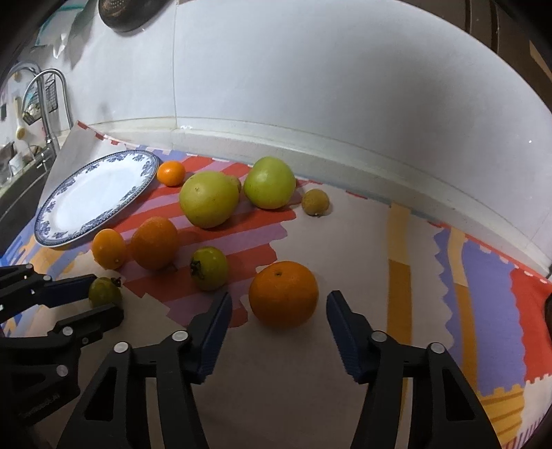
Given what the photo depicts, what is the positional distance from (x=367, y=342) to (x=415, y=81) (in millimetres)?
224

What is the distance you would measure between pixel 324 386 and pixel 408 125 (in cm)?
24.0

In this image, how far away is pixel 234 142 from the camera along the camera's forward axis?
23.9cm

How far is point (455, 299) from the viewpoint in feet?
0.487

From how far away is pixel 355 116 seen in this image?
185mm

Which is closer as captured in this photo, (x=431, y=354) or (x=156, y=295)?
(x=431, y=354)

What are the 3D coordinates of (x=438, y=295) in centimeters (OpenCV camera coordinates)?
(14.9, 5.4, 15.2)

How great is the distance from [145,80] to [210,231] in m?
0.285

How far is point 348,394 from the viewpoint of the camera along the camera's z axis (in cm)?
9.9

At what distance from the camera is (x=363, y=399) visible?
0.096 meters

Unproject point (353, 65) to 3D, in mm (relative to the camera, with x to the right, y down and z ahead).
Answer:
(72, -167, 147)

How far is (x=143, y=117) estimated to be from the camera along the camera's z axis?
26.8cm

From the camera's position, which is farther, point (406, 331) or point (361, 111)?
point (361, 111)

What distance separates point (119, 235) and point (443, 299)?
0.959 feet

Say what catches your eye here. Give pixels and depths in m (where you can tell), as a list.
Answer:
- small brown fruit [316,201]: 0.198 m
- orange [284,299]: 0.112 m
- faucet [45,104]
- colourful patterned mat [380,242]: 0.192 m

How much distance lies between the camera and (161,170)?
0.214m

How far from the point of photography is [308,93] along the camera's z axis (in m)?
0.185

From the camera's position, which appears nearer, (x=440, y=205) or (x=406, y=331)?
(x=406, y=331)
